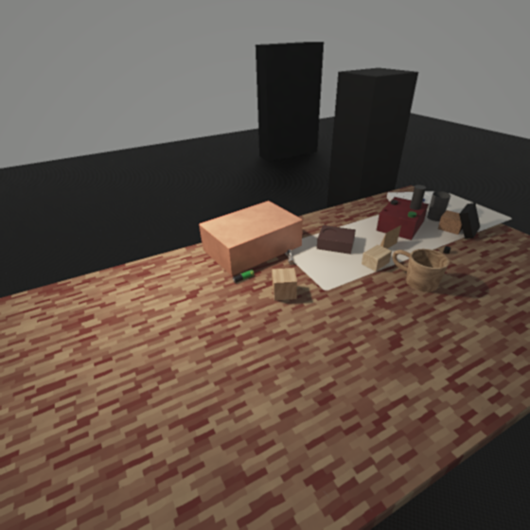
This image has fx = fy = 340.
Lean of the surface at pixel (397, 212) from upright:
88 degrees
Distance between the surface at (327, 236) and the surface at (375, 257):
6 in
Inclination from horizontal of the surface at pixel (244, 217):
0 degrees
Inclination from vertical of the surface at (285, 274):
90 degrees
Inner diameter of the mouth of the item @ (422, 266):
3 in
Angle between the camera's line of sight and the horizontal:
35 degrees
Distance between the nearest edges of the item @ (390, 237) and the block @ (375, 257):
1 in
